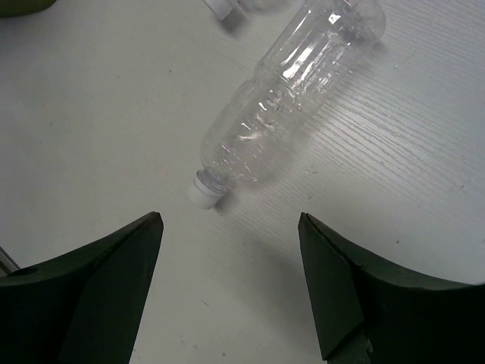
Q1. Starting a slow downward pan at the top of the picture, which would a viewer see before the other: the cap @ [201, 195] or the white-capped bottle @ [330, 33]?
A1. the white-capped bottle

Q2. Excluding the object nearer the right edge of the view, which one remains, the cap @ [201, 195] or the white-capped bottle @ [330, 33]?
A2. the cap

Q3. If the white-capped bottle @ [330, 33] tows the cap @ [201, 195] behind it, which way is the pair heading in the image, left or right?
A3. right

